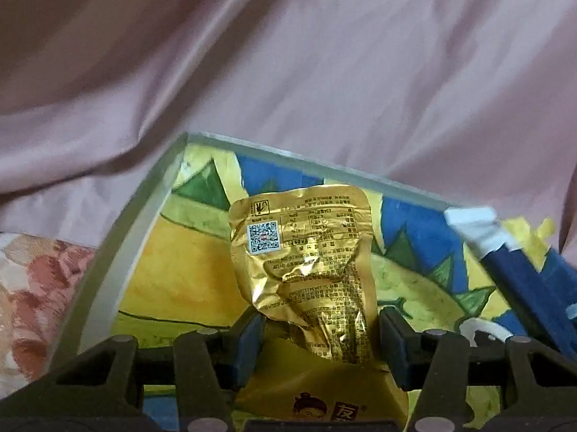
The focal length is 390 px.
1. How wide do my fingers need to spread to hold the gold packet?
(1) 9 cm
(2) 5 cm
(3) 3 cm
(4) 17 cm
2
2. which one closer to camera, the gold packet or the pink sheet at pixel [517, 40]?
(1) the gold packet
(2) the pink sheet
1
